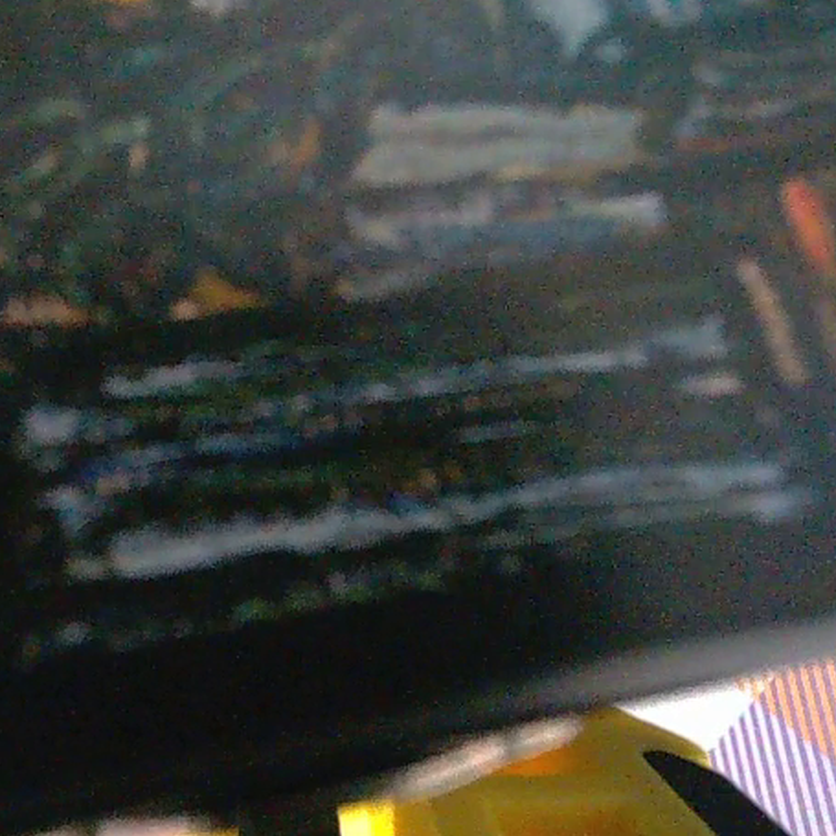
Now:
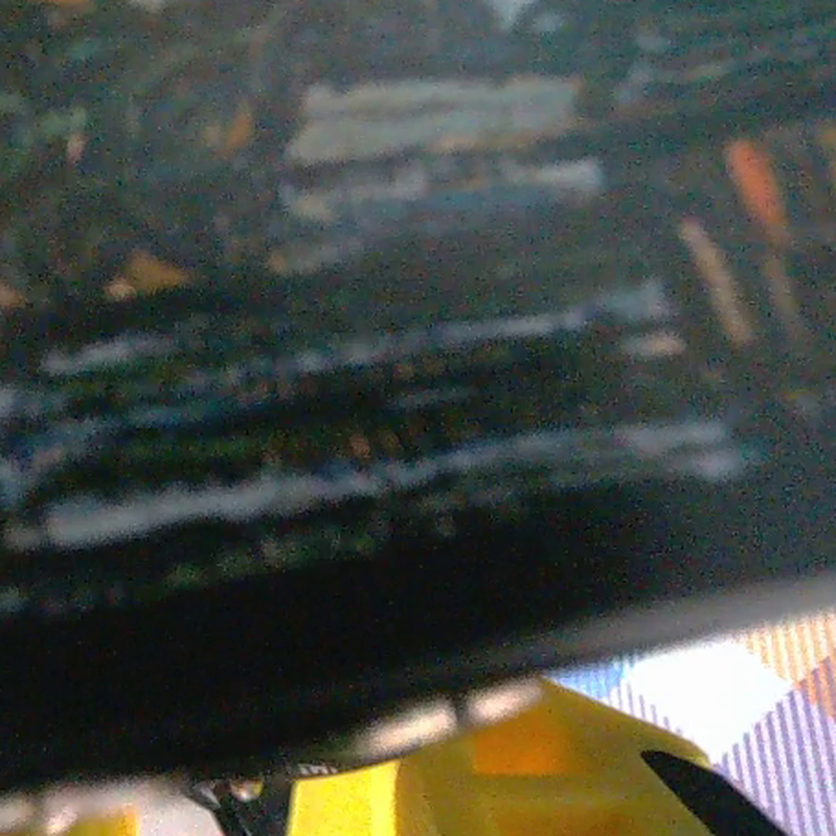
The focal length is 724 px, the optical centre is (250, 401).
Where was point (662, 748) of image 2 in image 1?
on the gripper
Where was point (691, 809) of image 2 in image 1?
on the gripper
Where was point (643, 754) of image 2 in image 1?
on the gripper
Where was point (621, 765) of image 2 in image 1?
on the gripper
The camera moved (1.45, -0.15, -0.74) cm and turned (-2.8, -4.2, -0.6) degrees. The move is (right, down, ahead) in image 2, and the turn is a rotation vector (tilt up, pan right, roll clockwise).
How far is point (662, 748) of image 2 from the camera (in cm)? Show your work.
Same point in image 1: it moves with the camera, so can't triangulate
Depth ≈ 6.1 cm
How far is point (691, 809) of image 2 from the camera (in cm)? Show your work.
Same point in image 1: it moves with the camera, so can't triangulate
Depth ≈ 5.5 cm
